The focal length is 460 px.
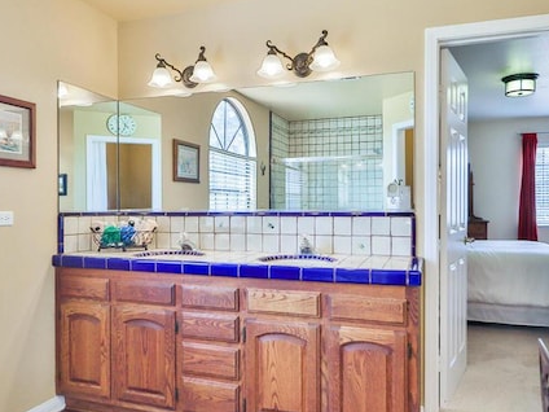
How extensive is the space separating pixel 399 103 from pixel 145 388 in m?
2.03

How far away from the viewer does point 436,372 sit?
239 centimetres

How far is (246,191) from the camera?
9.35ft

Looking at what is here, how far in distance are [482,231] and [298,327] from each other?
5.33 metres

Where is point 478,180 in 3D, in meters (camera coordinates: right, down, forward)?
(3.09, -0.37, 6.92)

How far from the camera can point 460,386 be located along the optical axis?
9.24 ft

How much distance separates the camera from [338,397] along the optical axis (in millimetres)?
1995

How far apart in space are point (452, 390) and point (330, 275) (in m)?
1.32

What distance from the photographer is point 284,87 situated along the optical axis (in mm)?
2724

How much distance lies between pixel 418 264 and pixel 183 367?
50.0 inches

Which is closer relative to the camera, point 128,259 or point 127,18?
point 128,259

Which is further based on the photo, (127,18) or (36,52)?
(127,18)

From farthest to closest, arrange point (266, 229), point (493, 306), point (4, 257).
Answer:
1. point (493, 306)
2. point (266, 229)
3. point (4, 257)

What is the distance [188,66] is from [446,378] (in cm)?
242

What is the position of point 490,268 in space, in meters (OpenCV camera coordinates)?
(1.97, 0.58, 4.13)

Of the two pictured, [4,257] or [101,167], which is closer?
[4,257]

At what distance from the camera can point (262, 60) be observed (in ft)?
9.12

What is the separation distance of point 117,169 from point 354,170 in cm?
157

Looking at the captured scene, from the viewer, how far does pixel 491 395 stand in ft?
8.80

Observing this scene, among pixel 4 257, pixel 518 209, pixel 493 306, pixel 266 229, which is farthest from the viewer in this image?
pixel 518 209

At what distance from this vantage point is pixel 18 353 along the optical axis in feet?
7.76

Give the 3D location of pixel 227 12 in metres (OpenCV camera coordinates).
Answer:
(-0.29, -1.17, 2.86)

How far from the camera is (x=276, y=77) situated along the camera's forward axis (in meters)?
2.74
